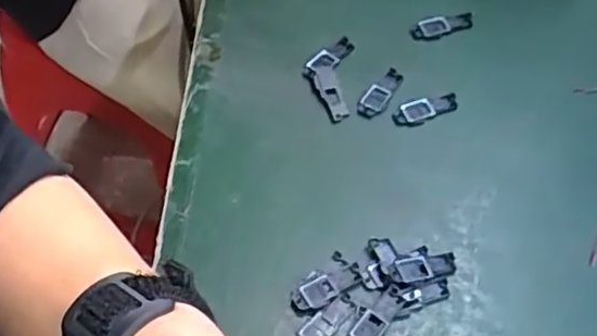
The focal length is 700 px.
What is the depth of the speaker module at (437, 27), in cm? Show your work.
Edges: (410, 34), (472, 18)
Real size ≈ 4.2 cm
Apparent size = √((472 - 410)² + (34 - 18)²) = 64 px
Depth = focal length × real size / apparent size = 700 × 4.2 / 64 = 45.9 cm
